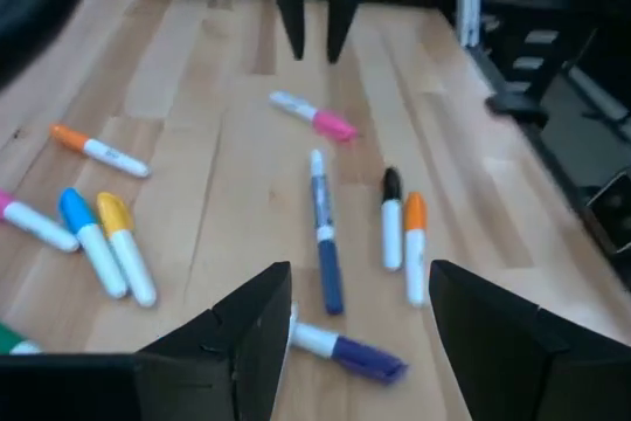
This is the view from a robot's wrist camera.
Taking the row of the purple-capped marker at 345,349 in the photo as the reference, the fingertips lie above it.
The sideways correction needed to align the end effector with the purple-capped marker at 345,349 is 0.003m to the left.
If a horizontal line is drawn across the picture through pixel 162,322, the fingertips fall above it.
